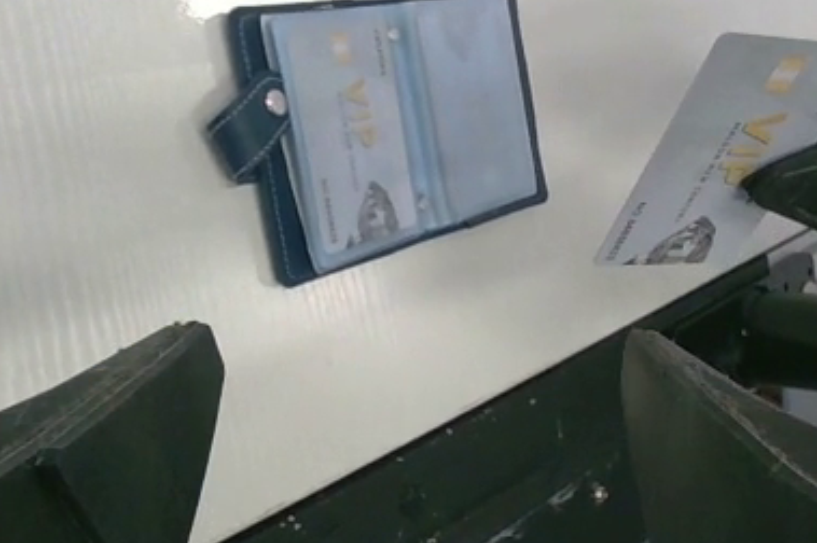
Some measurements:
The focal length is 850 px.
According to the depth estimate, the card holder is 34 centimeters from the camera.
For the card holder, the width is 10 centimeters.
